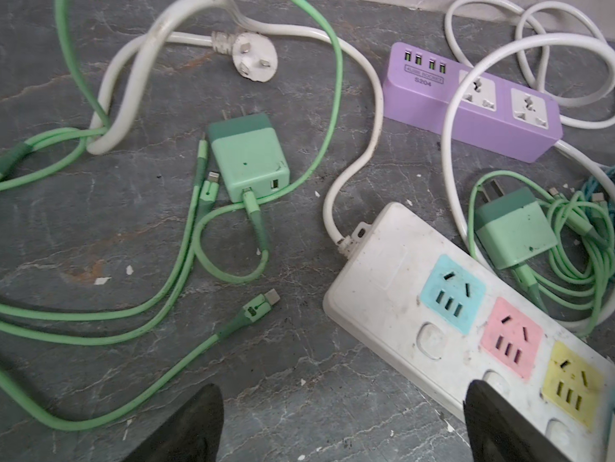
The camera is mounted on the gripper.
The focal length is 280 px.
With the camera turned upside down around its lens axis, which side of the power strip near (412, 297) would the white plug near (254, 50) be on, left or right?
right
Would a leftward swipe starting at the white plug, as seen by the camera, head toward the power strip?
no
